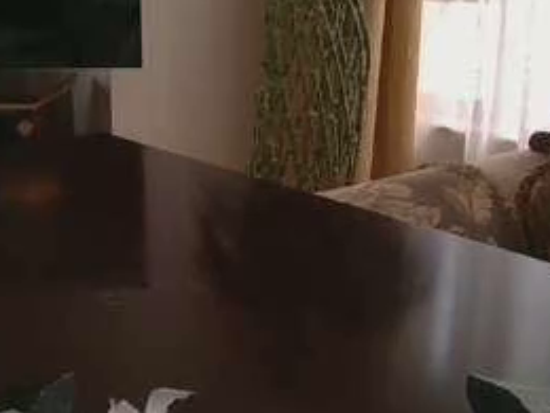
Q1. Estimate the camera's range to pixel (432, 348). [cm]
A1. 40

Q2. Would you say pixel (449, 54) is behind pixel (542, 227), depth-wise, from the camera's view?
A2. Yep.

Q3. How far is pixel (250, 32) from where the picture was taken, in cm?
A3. 292

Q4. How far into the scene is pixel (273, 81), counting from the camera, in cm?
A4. 212

